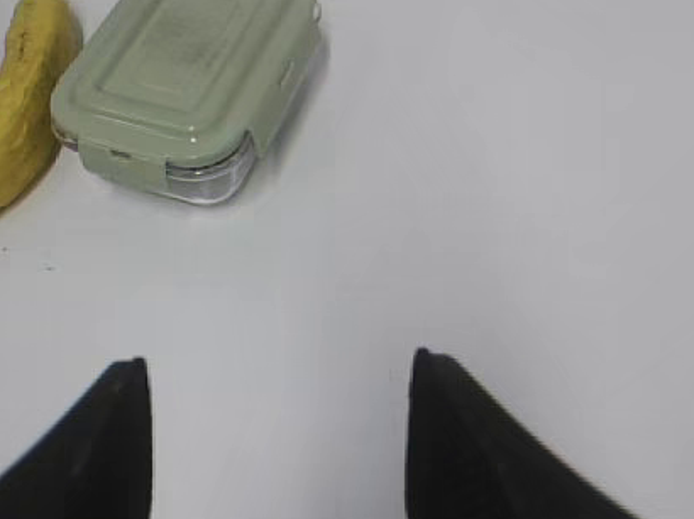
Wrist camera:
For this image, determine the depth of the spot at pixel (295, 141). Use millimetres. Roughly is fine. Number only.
451
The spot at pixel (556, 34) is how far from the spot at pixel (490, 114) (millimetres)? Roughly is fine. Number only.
76
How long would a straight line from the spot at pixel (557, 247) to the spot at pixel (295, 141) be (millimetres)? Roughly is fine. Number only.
148
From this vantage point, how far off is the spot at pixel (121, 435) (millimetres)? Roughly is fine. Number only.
98
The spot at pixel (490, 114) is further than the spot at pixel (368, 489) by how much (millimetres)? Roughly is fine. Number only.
113
